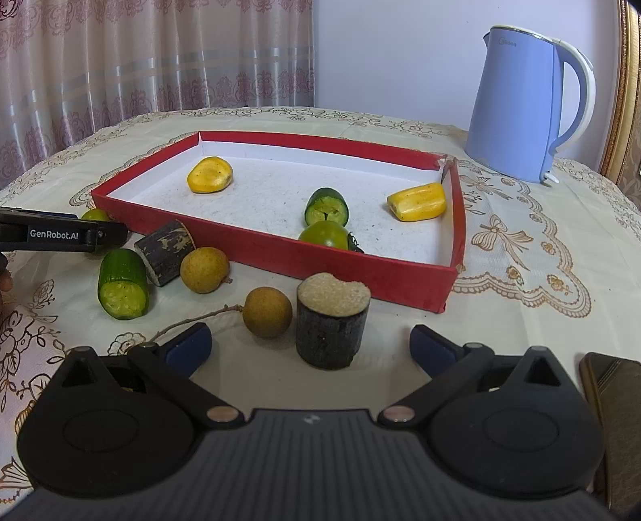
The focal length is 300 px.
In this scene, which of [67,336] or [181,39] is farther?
[181,39]

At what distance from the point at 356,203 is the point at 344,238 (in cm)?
9.9

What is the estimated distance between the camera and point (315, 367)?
5.60 inches

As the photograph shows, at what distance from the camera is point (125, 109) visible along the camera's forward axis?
788 millimetres

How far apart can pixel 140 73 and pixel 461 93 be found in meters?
1.156

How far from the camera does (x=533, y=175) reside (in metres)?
0.355

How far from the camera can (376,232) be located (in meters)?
0.234

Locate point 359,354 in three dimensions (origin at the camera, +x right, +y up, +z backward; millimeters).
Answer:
(20, -48, -149)

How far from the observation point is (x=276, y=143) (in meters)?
0.336

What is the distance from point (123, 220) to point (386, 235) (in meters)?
0.223

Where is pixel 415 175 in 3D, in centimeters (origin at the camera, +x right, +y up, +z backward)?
(10.2, 9.0, -30.3)

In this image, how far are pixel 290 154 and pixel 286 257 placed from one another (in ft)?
0.654

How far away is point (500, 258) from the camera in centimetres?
21.3

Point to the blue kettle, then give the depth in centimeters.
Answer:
(521, 107), 31.3 centimeters

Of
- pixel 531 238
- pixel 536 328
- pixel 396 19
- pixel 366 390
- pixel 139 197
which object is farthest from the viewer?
pixel 396 19

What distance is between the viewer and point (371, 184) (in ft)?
0.973

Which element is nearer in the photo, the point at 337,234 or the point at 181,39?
the point at 337,234

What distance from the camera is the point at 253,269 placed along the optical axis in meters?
0.196
